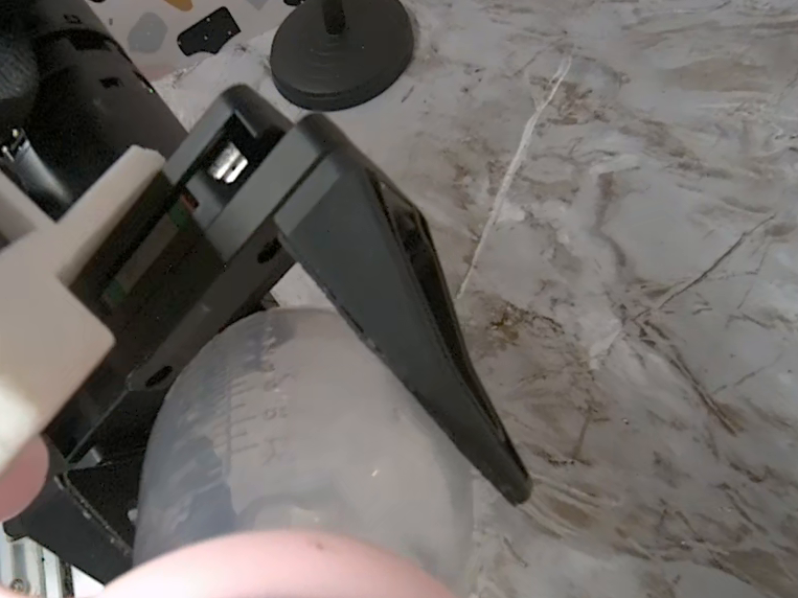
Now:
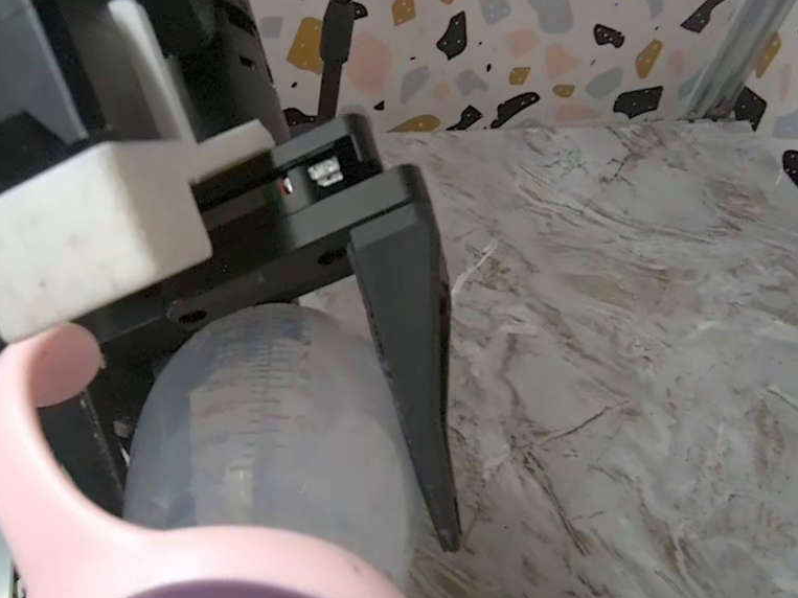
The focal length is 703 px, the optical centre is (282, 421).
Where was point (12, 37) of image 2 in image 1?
moved
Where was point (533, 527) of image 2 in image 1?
[663, 414]
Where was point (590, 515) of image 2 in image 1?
[737, 382]
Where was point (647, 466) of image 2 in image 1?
out of view
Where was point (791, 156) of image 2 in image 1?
out of view
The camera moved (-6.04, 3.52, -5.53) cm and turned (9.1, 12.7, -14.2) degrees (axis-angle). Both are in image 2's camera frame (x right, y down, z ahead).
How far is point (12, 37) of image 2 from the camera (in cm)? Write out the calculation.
Match in image 1: it moved, so can't triangulate
Estimated depth ~ 9.6 cm
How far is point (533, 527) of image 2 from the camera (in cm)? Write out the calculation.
Match in image 1: (663, 414)
Lens distortion: small
Without the rotation = (663, 414) rotated by (-9.1, -12.7, 14.2) degrees = (465, 591)
Disparity in x = 465 - 533 = -68 px
Pixels from centre = 465 - 282 = 183 px
Depth = (focal length * move right - pixels from centre * move ahead) / disparity = (703 * (-6.04) - 183 * (-5.53)) / (-68) = (-4246.12 - (-1011.99)) / (-68) = -3234.13 / (-68) = 47.6 cm
